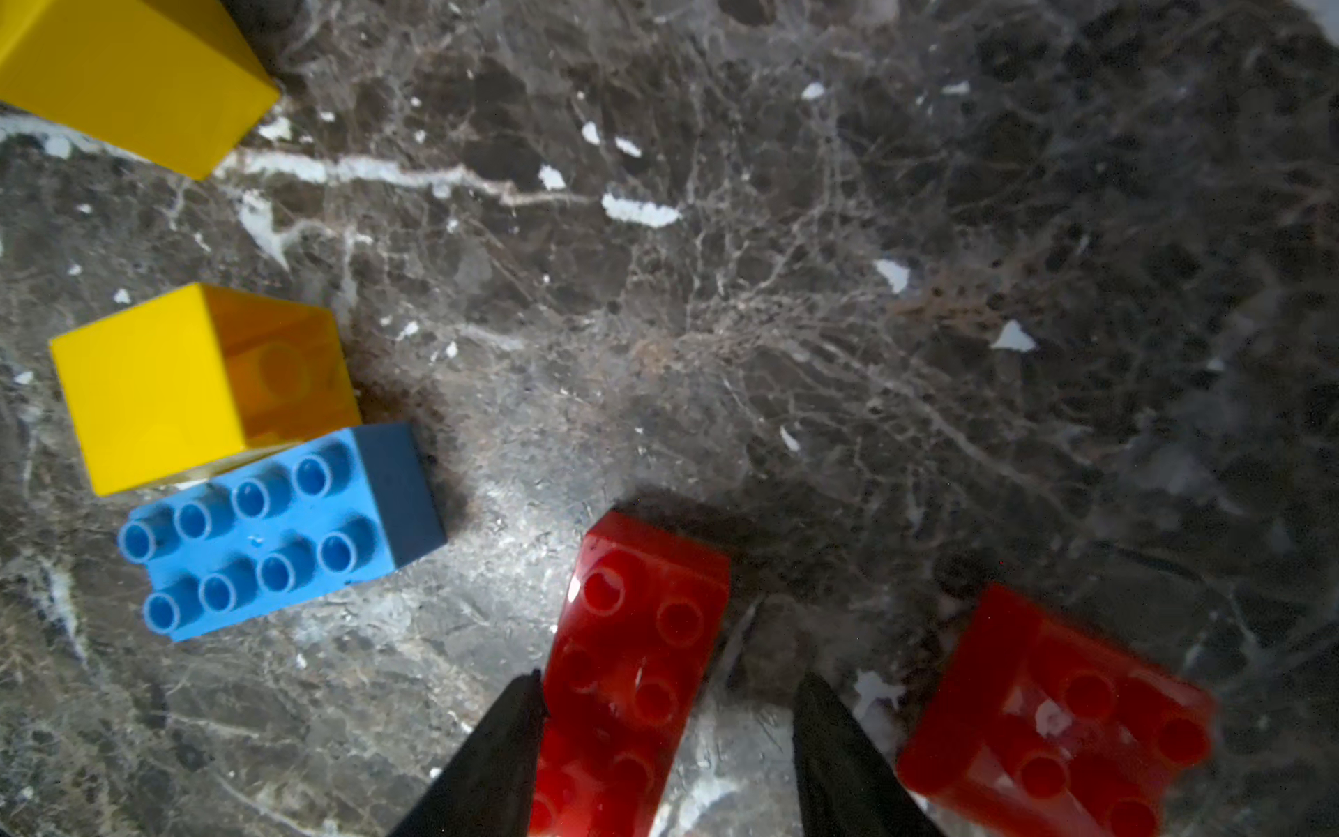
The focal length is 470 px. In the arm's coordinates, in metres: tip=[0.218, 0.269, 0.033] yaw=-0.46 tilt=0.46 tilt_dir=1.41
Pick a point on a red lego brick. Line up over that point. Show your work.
Red lego brick: pixel (637, 653)
Going straight down, the gripper lands at: (665, 698)
Gap right in the image: about -0.006 m
Gap up in the image: about 0.009 m
Image right, in the arm's axes = (cos(yaw), sin(yaw)) = (cos(-0.46), sin(-0.46)) = (0.896, -0.444)
Image up, in the arm's axes = (-sin(yaw), cos(yaw)) = (0.444, 0.896)
Move = gap right * image right + gap up * image up = -0.006 * (0.896, -0.444) + 0.009 * (0.444, 0.896) = (-0.001, 0.011) m
Target = tip + move = (0.218, 0.269) + (-0.001, 0.011) = (0.217, 0.280) m
Distance to move = sqrt((-0.001)^2 + 0.011^2) = 0.011 m
Lined up before the move (within 0.02 m)? 0.011 < 0.02, so yes
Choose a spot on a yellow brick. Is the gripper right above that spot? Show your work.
Yellow brick: pixel (196, 384)
Going straight down, the gripper lands at: (665, 698)
Gap right in the image: about -0.091 m
Gap up in the image: about 0.059 m
Image right, in the arm's axes = (cos(yaw), sin(yaw)) = (cos(-0.46), sin(-0.46)) = (0.896, -0.444)
Image up, in the arm's axes = (-sin(yaw), cos(yaw)) = (0.444, 0.896)
Move = gap right * image right + gap up * image up = -0.091 * (0.896, -0.444) + 0.059 * (0.444, 0.896) = (-0.055, 0.093) m
Target = tip + move = (0.218, 0.269) + (-0.055, 0.093) = (0.163, 0.362) m
Distance to move = sqrt((-0.055)^2 + 0.093^2) = 0.108 m
Lined up (within 0.02 m)? 0.108 >= 0.02, so no
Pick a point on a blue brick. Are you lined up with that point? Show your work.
Blue brick: pixel (283, 529)
Going straight down, the gripper lands at: (665, 698)
Gap right in the image: about -0.087 m
Gap up in the image: about 0.029 m
Image right, in the arm's axes = (cos(yaw), sin(yaw)) = (cos(-0.46), sin(-0.46)) = (0.896, -0.444)
Image up, in the arm's axes = (-sin(yaw), cos(yaw)) = (0.444, 0.896)
Move = gap right * image right + gap up * image up = -0.087 * (0.896, -0.444) + 0.029 * (0.444, 0.896) = (-0.065, 0.065) m
Target = tip + move = (0.218, 0.269) + (-0.065, 0.065) = (0.153, 0.334) m
Distance to move = sqrt((-0.065)^2 + 0.065^2) = 0.092 m
Lined up (within 0.02 m)? 0.092 >= 0.02, so no
